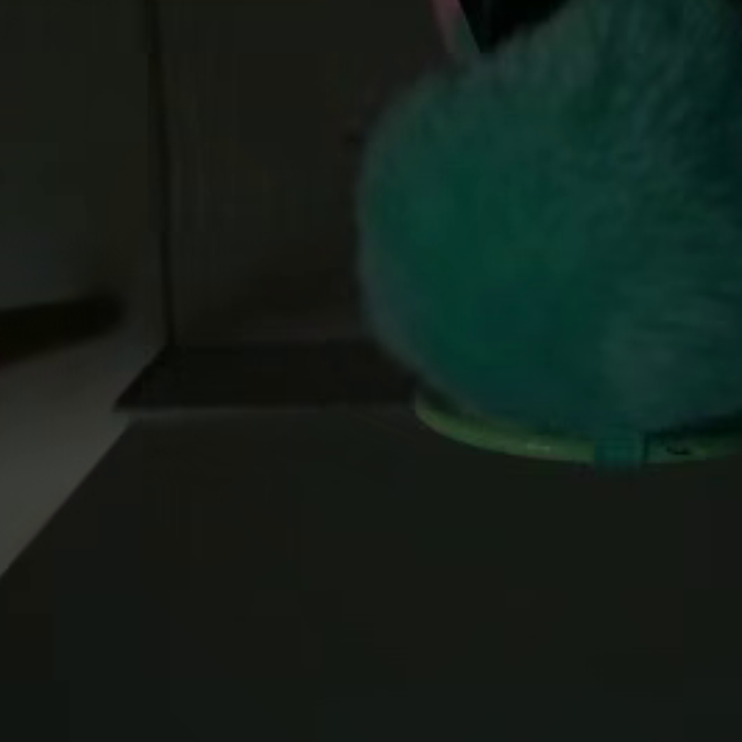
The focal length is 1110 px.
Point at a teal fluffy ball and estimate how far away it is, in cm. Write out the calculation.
Pixel: (606, 213)
Opposite edges: (483, 60), (741, 411)
Apparent size = √((741 - 483)² + (411 - 60)²) = 436 px
Real size ≈ 3.3 cm
Depth = focal length × real size / apparent size = 1110 × 3.3 / 436 = 8.4 cm
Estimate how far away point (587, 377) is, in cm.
8.5
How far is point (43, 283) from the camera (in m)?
0.723
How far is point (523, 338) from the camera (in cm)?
8.6
